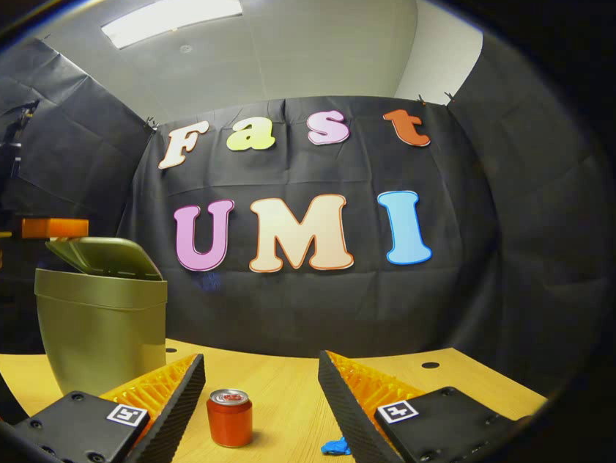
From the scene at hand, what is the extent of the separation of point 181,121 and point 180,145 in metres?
0.291

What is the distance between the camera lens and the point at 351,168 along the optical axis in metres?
0.918

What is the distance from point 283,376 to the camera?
549 millimetres

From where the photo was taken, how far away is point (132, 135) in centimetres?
99.9

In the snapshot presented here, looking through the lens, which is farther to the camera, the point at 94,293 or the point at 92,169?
the point at 92,169

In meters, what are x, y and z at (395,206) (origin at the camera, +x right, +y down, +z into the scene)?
(0.337, -0.110, 0.837)

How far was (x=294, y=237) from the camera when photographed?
84.9cm

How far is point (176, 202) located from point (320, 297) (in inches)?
31.83

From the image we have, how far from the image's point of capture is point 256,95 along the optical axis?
5.046ft

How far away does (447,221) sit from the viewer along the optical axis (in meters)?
0.790

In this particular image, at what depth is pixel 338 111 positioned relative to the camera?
41.26 inches

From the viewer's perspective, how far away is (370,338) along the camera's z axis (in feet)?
2.327

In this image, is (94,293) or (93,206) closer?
(94,293)

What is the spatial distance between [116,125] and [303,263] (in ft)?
4.566

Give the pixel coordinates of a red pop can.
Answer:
[228,417]

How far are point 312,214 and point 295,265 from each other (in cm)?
22.0

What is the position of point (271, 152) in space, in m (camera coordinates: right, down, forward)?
(-0.150, -0.405, 0.996)

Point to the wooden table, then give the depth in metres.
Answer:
(290, 391), 0.449 metres

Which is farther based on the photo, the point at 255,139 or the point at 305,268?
the point at 255,139

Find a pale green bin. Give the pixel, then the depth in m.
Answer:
(99,331), 0.184 m
